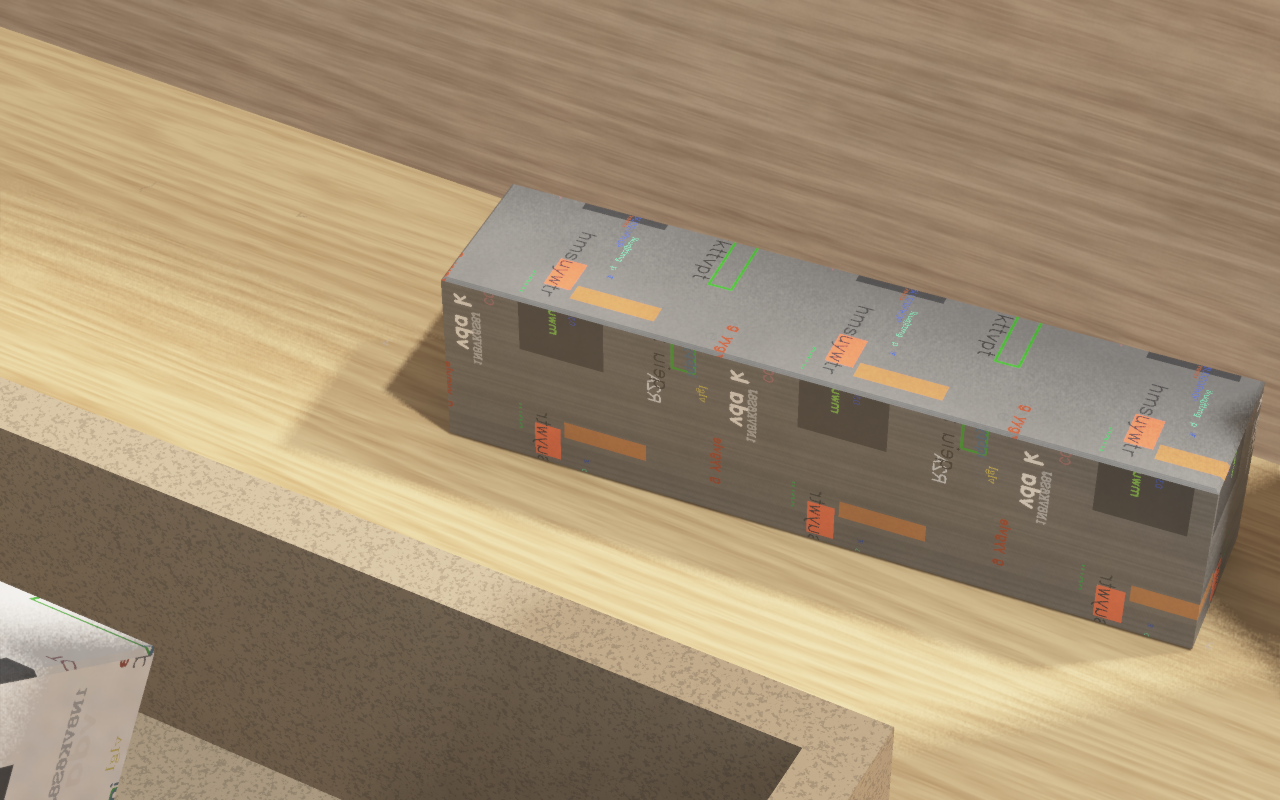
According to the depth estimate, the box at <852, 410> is 26 inches from the camera.
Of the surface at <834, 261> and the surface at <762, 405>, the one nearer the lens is the surface at <762, 405>.
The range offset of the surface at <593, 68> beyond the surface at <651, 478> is 7 inches.
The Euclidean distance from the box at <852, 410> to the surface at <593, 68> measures 10 inches.
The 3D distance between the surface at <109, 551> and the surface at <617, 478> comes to 5 inches.
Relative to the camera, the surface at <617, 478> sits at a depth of 28 inches.
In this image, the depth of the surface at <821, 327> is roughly 26 inches.
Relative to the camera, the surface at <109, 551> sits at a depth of 24 inches.
